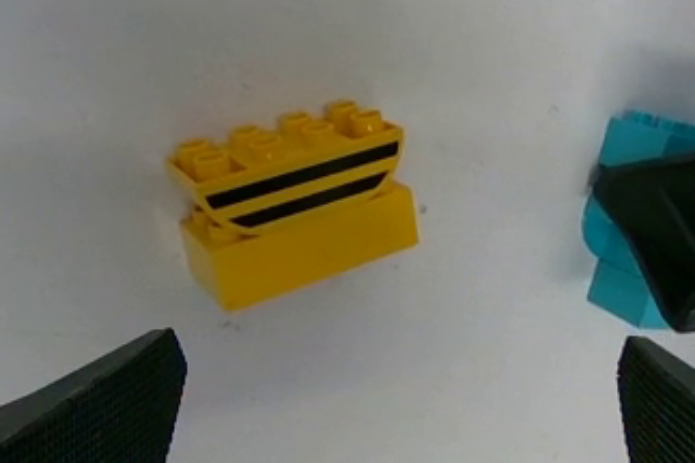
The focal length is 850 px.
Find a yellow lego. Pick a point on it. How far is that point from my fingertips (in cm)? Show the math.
Where the fingertips would meet: pixel (396, 347), depth: about 14.9 cm
Yellow lego: pixel (300, 199), depth: about 23.3 cm
Ahead = object depth - fingertip depth = 23.3 - 14.9 = 8.4 cm
Right of the fingertips: about -3.0 cm
Down from the fingertips: about -3.1 cm
Total distance = sqrt(ahead^2 + right^2 + down^2) = sqrt(8.4^2 + (-3.0)^2 + (-3.1)^2) = 9.4 cm
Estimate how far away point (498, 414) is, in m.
0.35
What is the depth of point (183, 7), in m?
0.23
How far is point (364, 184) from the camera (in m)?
0.24
